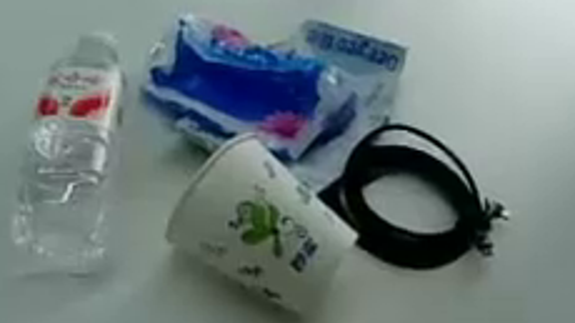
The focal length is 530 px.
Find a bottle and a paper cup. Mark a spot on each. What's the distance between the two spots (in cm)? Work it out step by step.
Bottle: pixel (56, 229), depth ≈ 24.0 cm
Paper cup: pixel (246, 216), depth ≈ 24.7 cm
Gap in the image plane ≈ 9.7 cm
Depth gap = 24.7 - 24.0 = 0.7 cm
Total distance = √(gap in the image plane² + depth gap²) = √(9.7² + 0.7²) = 9.7 cm
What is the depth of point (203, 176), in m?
0.252
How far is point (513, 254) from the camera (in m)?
0.343
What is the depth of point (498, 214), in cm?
35.3
